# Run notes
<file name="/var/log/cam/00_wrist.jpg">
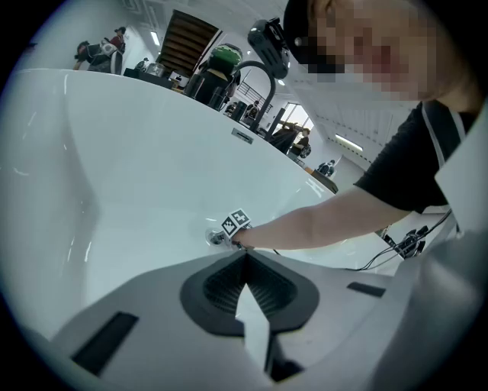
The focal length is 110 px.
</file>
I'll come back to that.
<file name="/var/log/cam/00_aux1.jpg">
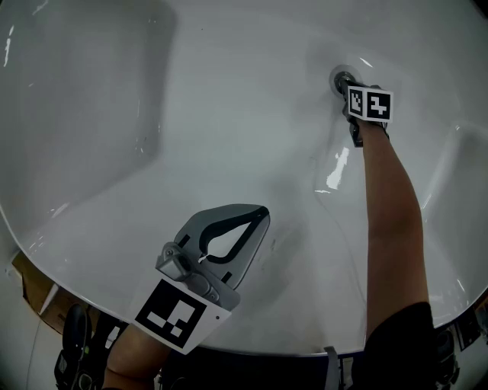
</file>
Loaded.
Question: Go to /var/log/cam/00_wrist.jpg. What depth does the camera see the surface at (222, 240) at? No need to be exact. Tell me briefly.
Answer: 0.45 m from the camera.

